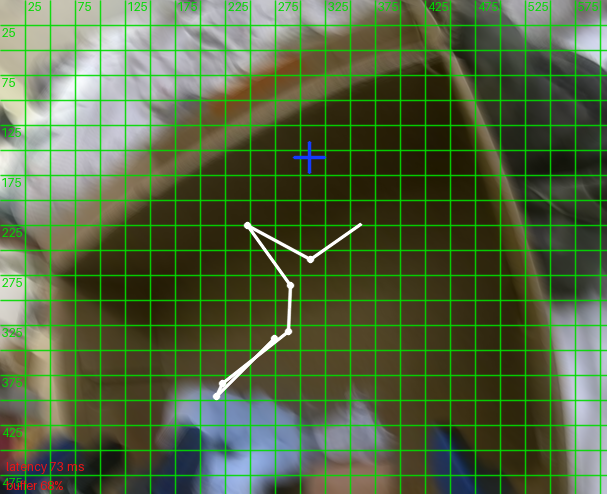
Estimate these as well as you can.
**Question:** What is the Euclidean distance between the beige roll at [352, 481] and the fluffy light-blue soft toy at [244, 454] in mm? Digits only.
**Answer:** 64

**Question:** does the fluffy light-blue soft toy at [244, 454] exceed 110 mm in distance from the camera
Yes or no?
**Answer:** yes

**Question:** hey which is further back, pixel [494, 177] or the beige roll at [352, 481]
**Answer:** beige roll at [352, 481]

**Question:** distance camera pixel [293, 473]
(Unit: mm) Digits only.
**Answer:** 187

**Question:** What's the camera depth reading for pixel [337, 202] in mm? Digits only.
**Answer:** 235

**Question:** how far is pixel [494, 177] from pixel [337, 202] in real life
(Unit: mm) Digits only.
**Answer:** 131

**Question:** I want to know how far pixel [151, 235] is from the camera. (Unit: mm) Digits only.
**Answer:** 229

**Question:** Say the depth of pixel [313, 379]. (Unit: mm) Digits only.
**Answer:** 227

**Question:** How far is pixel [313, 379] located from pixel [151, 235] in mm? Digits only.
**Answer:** 138

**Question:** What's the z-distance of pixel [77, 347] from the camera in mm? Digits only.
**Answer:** 235

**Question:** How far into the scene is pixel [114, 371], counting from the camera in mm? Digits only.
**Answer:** 254

